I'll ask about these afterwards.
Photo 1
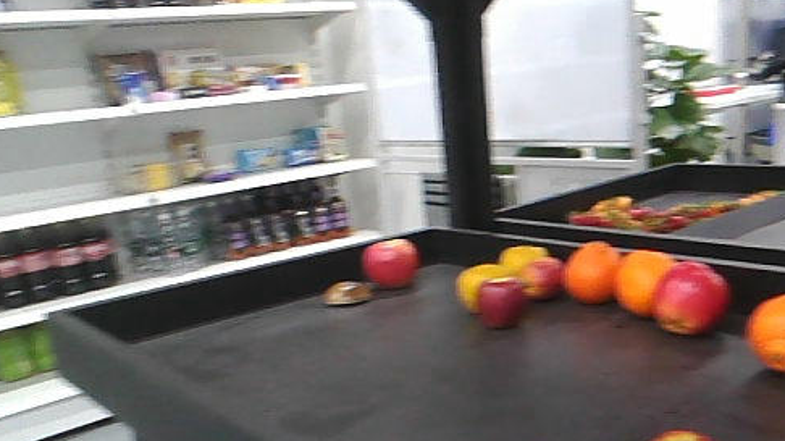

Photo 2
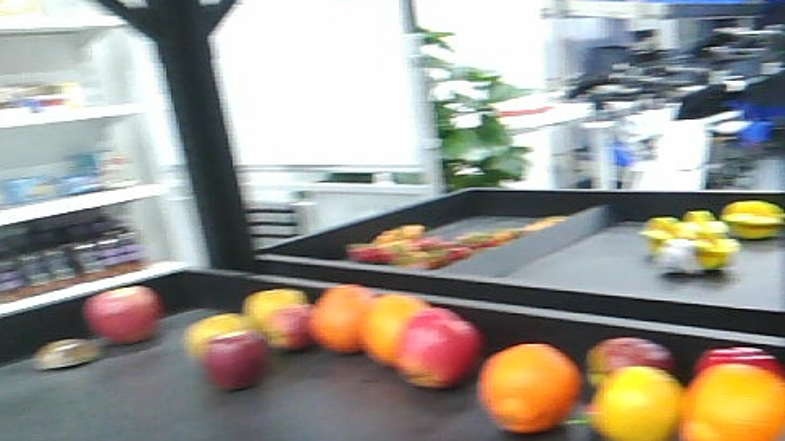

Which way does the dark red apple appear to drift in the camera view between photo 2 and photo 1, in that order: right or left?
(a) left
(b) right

b

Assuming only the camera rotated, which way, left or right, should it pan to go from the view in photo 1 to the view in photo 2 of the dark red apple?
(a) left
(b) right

b

